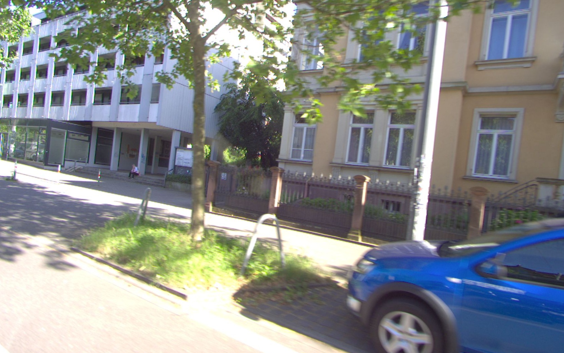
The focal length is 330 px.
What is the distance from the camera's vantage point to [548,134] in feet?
33.5

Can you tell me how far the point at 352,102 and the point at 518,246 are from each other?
214cm

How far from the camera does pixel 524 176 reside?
34.3 feet

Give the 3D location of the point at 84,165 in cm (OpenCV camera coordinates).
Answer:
(-1842, -97, 3218)

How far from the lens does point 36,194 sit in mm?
12573

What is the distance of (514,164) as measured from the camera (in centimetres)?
1063

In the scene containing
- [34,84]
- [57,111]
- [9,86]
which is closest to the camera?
[57,111]

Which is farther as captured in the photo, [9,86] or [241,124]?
[9,86]

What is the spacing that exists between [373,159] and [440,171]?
2.39 meters

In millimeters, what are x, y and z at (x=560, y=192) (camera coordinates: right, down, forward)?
(8528, 471, 9815)

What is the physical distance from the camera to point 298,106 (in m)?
5.92

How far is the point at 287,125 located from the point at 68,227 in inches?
388

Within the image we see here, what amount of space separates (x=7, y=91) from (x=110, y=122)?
22200mm

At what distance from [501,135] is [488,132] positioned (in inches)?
23.5

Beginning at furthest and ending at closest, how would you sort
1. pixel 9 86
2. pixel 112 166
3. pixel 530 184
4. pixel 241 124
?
pixel 9 86 → pixel 112 166 → pixel 241 124 → pixel 530 184

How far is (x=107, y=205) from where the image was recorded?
11402 millimetres

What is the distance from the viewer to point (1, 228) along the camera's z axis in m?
6.71

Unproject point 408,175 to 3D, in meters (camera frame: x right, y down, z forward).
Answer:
(4.58, -0.04, 11.81)

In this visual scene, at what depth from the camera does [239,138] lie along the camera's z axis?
25846mm

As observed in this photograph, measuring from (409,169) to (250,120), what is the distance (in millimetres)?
15528

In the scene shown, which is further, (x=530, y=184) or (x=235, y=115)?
(x=235, y=115)

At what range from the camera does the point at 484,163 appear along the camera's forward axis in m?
11.7

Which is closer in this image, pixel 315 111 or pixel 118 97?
pixel 315 111
